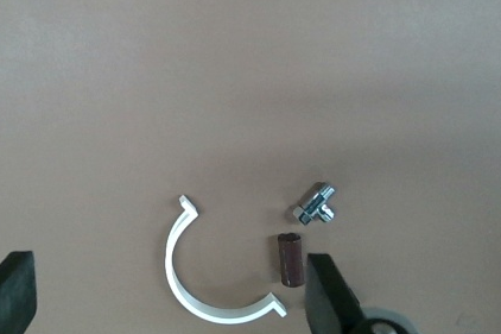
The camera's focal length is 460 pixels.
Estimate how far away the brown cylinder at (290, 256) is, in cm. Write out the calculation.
True span ≈ 6.8 cm
Endpoints: (289, 233), (293, 287)
Span in pixels = √((293 − 289)² + (287 − 233)²) = 54 px
Depth = focal length × true span / span in pixels = 460 × 6.8 / 54 = 57.9 cm
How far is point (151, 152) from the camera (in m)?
0.581
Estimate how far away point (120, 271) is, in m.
0.590
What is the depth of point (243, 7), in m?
0.572
